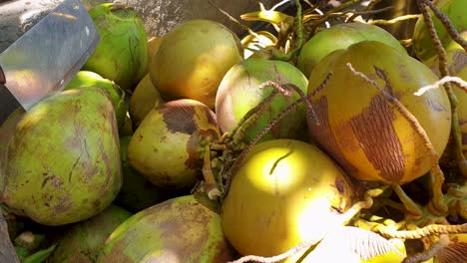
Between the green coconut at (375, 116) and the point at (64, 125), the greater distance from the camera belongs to the point at (64, 125).
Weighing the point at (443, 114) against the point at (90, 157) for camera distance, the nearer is the point at (443, 114).
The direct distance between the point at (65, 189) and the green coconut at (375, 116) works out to 0.49 m.
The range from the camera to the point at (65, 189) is 1.27 m.
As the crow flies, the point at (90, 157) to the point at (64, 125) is 0.06 m.
